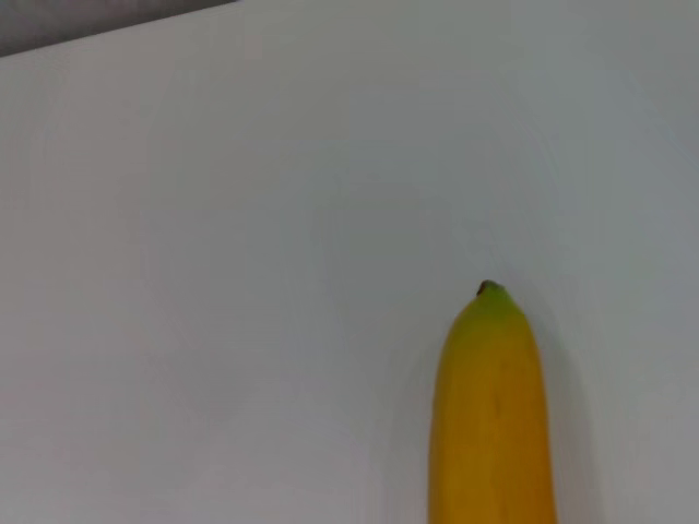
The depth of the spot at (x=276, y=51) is 41.6 cm.
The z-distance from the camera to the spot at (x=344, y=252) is 30.3 cm.
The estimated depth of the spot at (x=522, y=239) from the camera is 28.9 cm.
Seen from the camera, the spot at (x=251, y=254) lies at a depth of 31.3 cm.
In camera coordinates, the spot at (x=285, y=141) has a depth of 36.1 cm.
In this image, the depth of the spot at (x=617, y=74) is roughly 34.4 cm.
